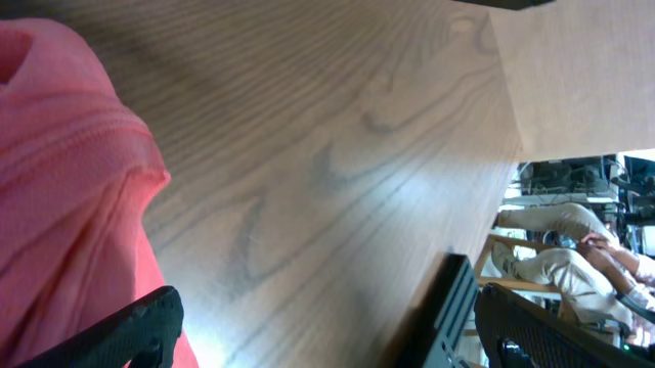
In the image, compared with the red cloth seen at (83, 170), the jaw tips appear lower.
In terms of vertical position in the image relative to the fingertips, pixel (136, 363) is further down.
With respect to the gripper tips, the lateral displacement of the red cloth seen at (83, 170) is 9 cm to the left.
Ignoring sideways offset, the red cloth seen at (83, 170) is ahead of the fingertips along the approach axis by 4 cm.
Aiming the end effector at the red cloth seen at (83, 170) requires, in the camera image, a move up.
